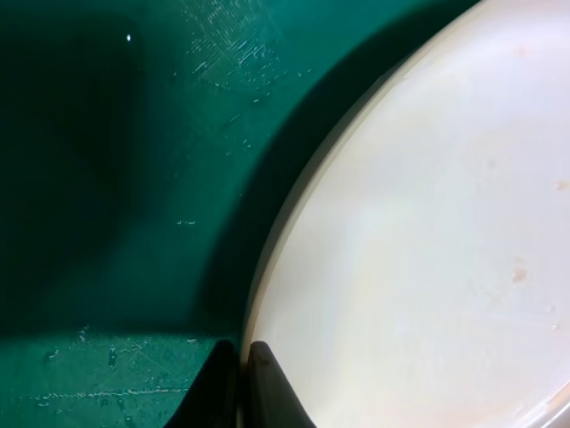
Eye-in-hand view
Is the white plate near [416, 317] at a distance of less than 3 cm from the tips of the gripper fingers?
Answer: No.
